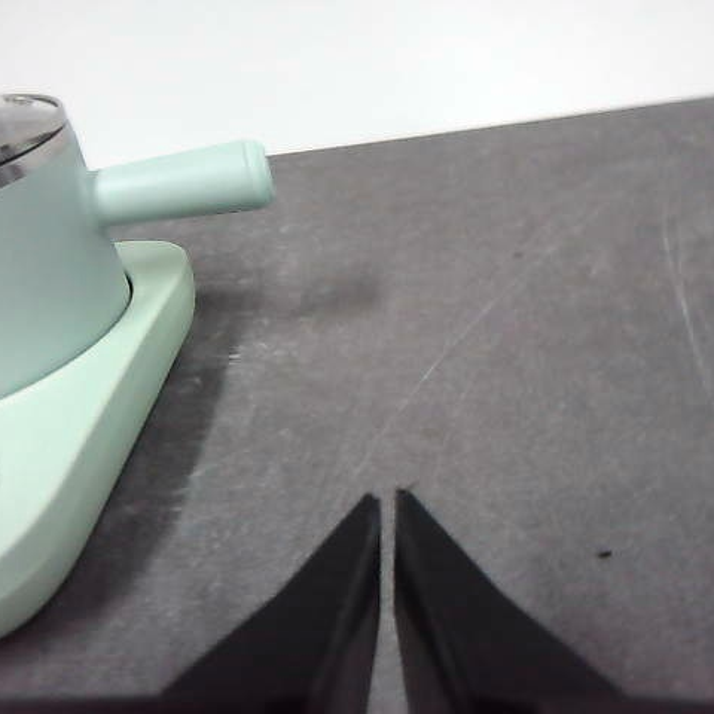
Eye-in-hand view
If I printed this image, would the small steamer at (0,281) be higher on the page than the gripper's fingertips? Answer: Yes.
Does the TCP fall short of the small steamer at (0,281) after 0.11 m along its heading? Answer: Yes.
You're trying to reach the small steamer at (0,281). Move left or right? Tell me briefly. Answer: For the small steamer at (0,281), it's left.
